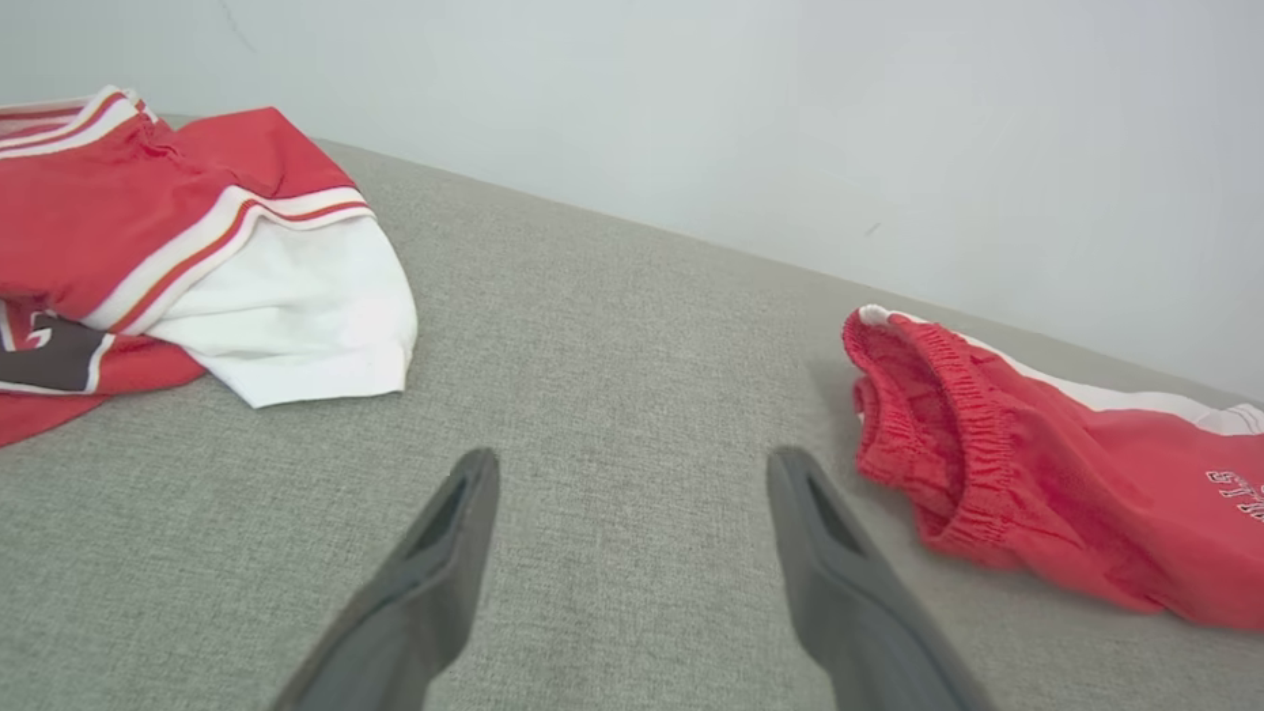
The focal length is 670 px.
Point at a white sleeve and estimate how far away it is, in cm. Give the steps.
Pixel: (294, 321)
Opposite edges: (152, 325), (411, 297)
Size in the image = √((411 − 152)² + (325 − 297)²) = 261 px
True size ≈ 9.6 cm
Distance from the camera = focal length × true size ÷ size in the image = 670 × 9.6 ÷ 261 = 24.6 cm
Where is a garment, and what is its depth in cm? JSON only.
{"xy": [1151, 498], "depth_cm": 26.7}
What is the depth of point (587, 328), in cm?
32.2
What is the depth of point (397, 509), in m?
0.223
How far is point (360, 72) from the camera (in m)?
0.556
